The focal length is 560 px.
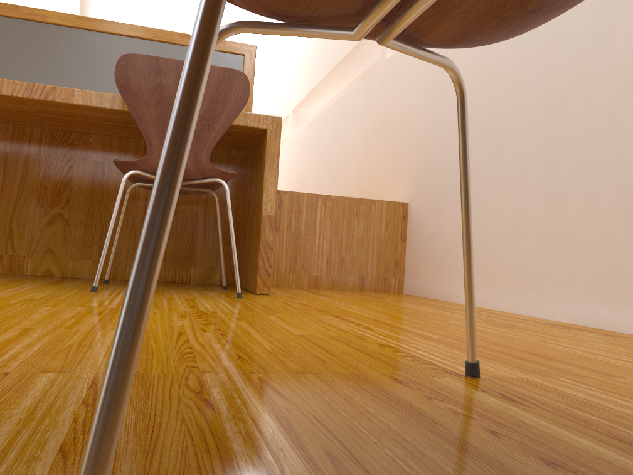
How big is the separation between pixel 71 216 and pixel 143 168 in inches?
25.0

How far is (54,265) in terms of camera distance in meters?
2.10

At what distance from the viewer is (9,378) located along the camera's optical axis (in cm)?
53

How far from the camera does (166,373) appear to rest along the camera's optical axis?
59 centimetres

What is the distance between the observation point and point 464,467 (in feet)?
1.20

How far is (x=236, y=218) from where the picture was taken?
2293mm

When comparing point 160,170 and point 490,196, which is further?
point 490,196

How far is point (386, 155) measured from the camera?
9.33ft

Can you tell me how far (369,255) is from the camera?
8.19ft

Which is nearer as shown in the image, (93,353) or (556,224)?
(93,353)

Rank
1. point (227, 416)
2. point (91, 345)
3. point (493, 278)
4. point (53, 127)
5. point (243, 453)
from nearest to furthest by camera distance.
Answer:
point (243, 453)
point (227, 416)
point (91, 345)
point (493, 278)
point (53, 127)

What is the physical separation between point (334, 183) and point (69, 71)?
187 cm

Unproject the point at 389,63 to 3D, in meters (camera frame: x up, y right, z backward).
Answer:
(0.91, 0.38, -2.89)

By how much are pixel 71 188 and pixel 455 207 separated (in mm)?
1473

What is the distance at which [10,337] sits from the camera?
749mm

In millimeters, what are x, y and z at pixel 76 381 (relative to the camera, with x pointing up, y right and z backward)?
(-138, -230, -533)

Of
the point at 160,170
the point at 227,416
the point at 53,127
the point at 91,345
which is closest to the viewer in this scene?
the point at 160,170

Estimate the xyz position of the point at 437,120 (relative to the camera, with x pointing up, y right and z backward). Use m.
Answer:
(0.49, 0.51, -2.34)

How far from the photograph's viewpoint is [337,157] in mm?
3649

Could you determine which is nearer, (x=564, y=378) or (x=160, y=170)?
(x=160, y=170)

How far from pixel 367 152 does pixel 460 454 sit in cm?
280

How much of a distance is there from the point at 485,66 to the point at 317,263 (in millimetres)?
1034

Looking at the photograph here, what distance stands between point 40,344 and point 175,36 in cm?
185
